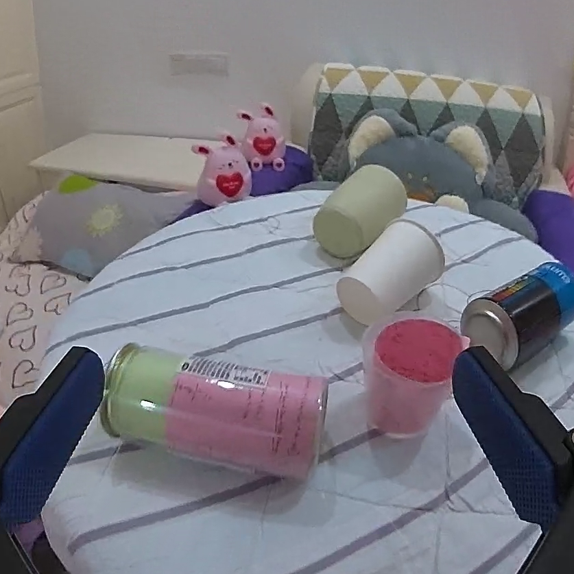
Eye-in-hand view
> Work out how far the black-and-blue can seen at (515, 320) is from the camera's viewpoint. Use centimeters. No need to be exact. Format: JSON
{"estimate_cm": 27}
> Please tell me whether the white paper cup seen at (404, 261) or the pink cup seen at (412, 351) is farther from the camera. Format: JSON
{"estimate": "white paper cup"}
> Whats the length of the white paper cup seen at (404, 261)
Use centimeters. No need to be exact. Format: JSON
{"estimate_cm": 10}
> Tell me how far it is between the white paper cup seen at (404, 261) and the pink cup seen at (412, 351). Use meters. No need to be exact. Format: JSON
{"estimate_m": 0.11}
